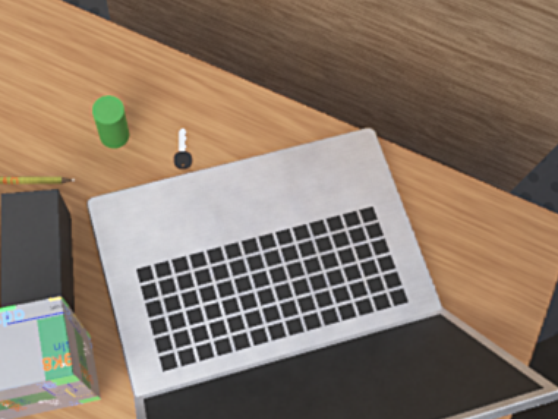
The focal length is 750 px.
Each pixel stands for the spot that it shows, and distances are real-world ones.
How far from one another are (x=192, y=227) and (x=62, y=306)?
8.70 inches

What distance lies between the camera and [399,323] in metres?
0.771

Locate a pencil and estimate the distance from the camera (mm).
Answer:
(2, 180), 794 mm

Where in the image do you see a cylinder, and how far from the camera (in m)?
(110, 122), 0.774 m

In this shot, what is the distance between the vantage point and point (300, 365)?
2.356 ft

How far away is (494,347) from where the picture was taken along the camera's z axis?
67.9cm

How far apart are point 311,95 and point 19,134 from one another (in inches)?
23.75

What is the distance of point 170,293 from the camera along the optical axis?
0.762 m

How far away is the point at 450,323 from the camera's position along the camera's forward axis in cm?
74.6

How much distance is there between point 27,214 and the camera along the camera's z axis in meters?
0.711

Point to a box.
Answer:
(19,359)

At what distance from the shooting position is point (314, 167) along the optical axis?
2.718 feet

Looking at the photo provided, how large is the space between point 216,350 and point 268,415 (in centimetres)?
12.7

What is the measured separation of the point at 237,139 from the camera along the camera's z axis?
846mm

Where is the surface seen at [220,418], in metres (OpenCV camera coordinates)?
(-0.052, 0.184, 0.647)

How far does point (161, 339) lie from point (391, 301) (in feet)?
0.790

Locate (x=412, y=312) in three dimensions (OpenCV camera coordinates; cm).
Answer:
(13.7, 10.7, 77.9)
